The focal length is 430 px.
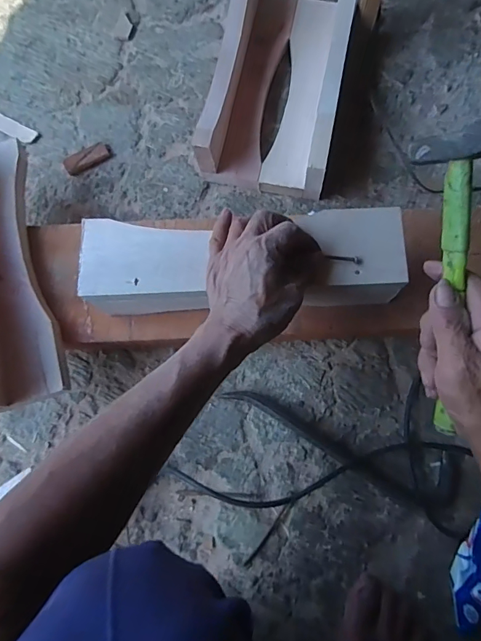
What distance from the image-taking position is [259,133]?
0.62 m

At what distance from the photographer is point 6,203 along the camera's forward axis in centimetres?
53.7

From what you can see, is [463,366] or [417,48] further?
[417,48]

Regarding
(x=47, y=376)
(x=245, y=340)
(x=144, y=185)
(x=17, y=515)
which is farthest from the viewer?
(x=144, y=185)

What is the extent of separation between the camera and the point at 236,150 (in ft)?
1.97

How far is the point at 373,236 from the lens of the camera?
1.420ft

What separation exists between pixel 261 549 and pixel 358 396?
0.705ft

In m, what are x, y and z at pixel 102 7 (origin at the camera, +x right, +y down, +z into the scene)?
(-0.222, -0.508, 0.695)

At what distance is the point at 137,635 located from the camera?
192mm

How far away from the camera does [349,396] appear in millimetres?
544

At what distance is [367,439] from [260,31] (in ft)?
1.97

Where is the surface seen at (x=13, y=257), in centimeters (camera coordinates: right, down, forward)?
(-26.0, -7.4, 51.7)

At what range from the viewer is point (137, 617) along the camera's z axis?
19.8cm

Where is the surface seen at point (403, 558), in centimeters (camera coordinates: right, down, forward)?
(19.2, 27.7, 50.6)

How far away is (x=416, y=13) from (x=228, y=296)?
0.62 m

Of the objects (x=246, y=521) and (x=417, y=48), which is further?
(x=417, y=48)

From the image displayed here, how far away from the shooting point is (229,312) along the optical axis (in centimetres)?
37.1

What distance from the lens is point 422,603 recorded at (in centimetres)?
48.8

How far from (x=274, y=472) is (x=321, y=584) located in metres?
0.13

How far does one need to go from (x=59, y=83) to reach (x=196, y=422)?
55.5 cm

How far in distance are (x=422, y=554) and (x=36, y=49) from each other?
900 millimetres

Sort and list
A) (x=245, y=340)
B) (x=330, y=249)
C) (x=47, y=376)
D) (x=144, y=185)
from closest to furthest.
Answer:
(x=245, y=340), (x=330, y=249), (x=47, y=376), (x=144, y=185)

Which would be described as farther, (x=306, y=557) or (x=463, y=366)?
(x=306, y=557)
